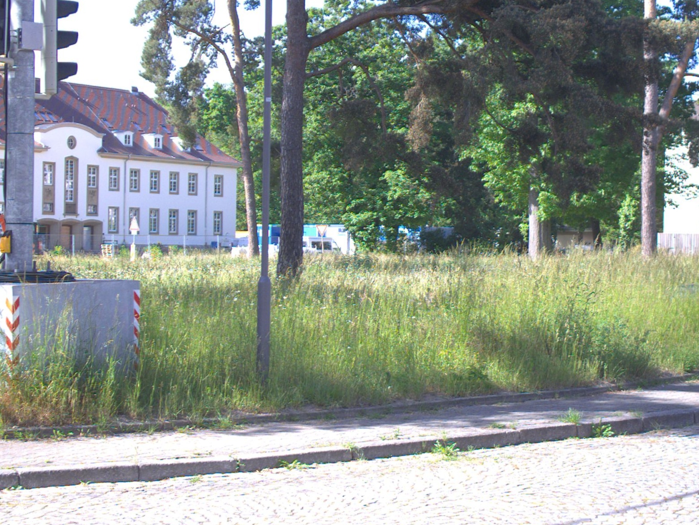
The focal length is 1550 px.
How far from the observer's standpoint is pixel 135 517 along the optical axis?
8607 millimetres

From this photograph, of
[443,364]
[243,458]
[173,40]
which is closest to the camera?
[243,458]

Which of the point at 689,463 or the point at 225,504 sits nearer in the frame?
the point at 225,504

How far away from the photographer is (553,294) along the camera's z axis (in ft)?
53.8

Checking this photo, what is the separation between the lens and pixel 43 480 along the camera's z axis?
9.97 m

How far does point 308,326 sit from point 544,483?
16.4 ft

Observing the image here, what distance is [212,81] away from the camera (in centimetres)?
7970

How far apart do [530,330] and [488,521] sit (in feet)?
23.5

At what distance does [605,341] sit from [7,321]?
23.4 ft

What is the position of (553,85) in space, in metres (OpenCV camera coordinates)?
(3.09, -2.65, 23.38)

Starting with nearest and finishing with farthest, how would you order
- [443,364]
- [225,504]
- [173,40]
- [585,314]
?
[225,504] < [443,364] < [585,314] < [173,40]

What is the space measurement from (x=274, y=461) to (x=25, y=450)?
5.75 ft

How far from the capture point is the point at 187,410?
1209cm

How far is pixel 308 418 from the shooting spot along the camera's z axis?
1263 centimetres

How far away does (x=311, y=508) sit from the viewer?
29.3 feet

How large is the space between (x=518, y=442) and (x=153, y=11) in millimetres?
65814

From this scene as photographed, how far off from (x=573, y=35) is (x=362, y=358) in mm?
11236

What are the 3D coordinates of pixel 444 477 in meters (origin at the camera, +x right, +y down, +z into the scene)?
(0.64, 1.44, 10.42)

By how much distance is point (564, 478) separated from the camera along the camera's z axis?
1033cm

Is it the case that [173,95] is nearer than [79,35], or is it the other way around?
[79,35]

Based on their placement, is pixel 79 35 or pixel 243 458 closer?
pixel 243 458

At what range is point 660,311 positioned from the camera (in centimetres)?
1686

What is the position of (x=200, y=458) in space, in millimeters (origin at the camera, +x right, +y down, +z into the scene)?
(-1024, 1337, 10619)
